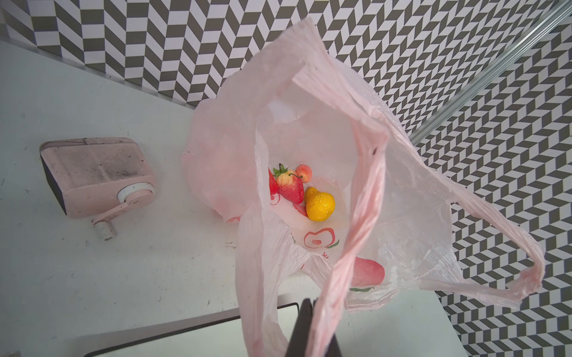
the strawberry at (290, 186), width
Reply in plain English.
5.1 centimetres wide.
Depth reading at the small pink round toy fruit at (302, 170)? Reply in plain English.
About 43.3 centimetres.
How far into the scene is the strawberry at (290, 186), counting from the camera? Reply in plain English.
About 41.7 centimetres.
